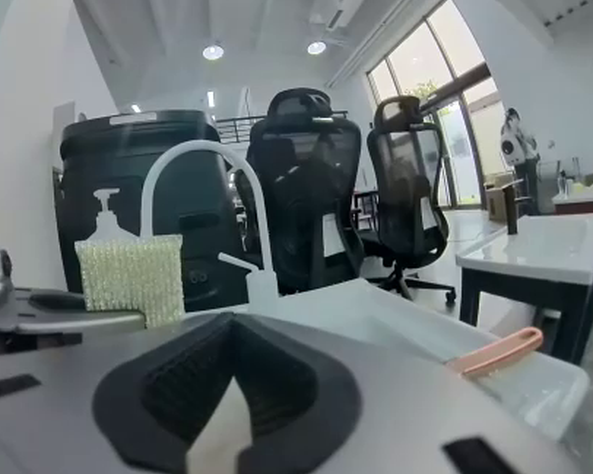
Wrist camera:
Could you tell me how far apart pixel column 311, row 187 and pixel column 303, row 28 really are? 5.52 metres
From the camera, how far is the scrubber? 0.15 metres
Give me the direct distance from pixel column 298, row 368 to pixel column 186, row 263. 0.57 metres
